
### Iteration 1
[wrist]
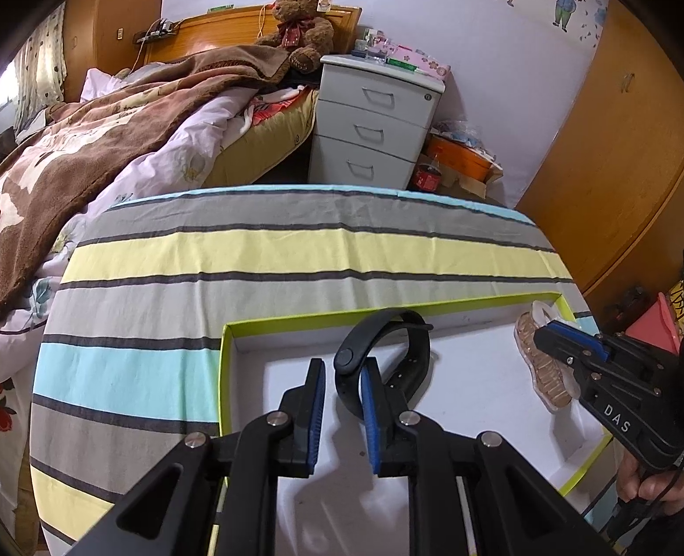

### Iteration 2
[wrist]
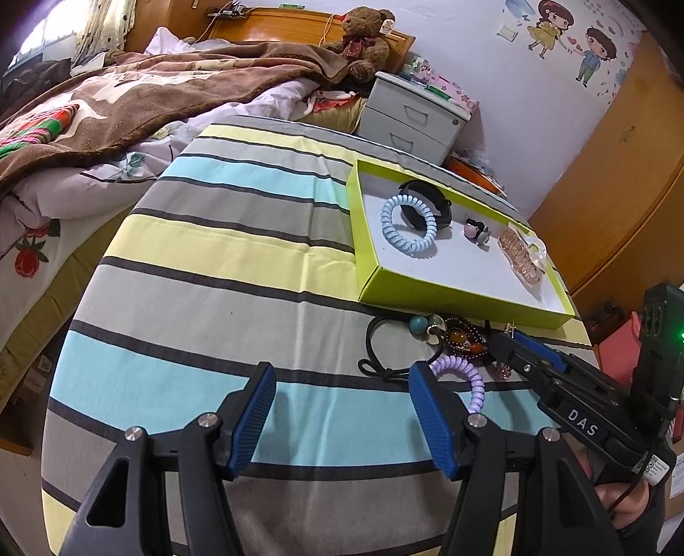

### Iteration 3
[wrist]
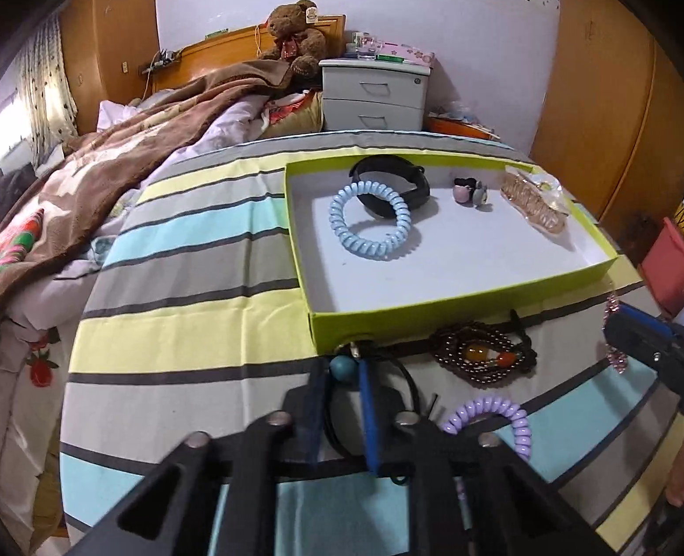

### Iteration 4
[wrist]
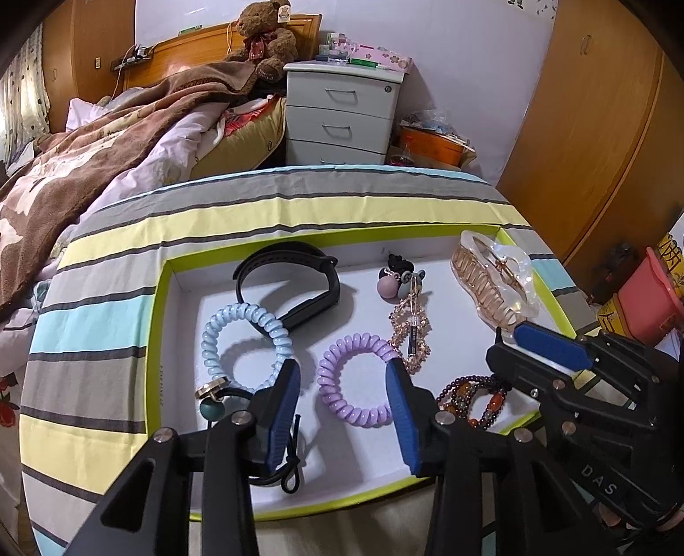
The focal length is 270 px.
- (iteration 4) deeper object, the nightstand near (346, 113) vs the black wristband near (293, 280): the nightstand
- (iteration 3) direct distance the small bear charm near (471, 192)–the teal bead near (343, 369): 19.6 centimeters
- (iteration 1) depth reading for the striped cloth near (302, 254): 20.6 centimeters
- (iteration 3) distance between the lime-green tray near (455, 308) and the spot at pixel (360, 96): 100.7 centimeters
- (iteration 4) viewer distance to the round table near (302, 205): 25.4 centimeters
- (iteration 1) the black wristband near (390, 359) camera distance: 16.1 centimeters
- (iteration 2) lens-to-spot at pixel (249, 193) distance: 22.0 centimeters
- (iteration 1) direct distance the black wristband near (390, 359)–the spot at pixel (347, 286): 6.1 centimeters
